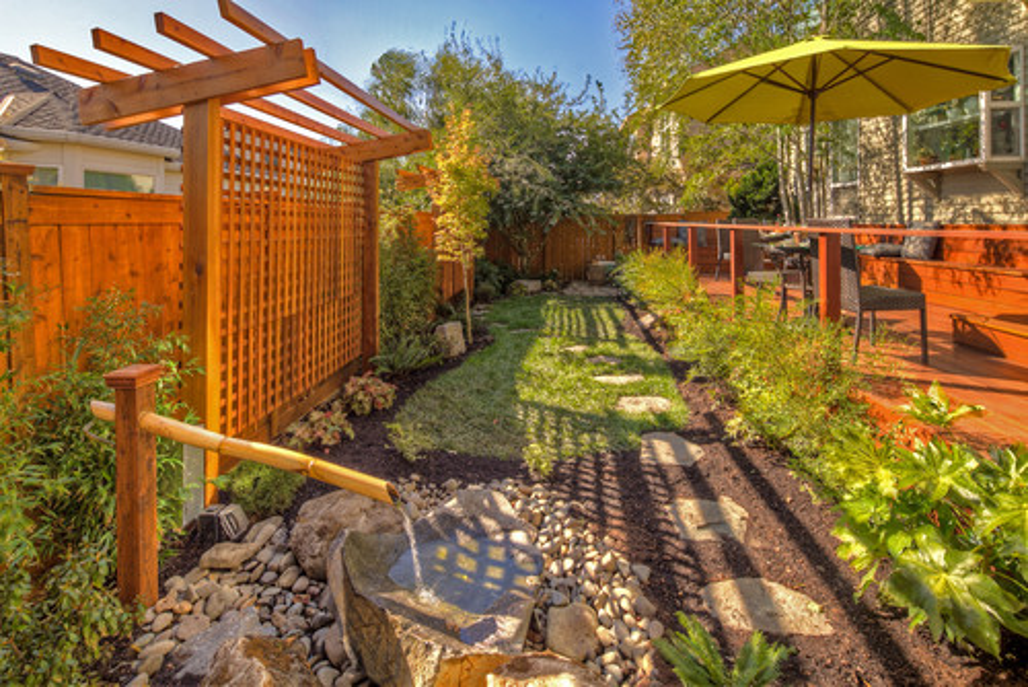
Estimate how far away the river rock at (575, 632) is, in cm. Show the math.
Edge pixels: (577, 602), (577, 661)
True size: about 23.0 cm
Apparent size = 661 - 602 = 59 px
Focal length: about 600 px
Distance = focal length * true size / apparent size = 600 * 23.0 / 59 = 233.9 cm
